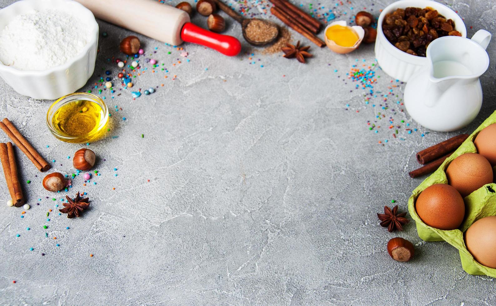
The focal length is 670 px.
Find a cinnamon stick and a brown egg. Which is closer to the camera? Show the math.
Cinnamon stick: at (15, 177), depth ≈ 64.6 cm
Brown egg: at (441, 207), depth ≈ 56.4 cm
Compare the depths: 56.4 < 64.6
Closer to the camera: brown egg
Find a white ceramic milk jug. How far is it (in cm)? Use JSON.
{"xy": [448, 83], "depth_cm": 61.9}
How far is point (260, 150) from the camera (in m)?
0.67
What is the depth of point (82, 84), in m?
0.69
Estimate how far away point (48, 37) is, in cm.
66.3
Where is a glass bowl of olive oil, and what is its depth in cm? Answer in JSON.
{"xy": [78, 118], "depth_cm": 67.7}
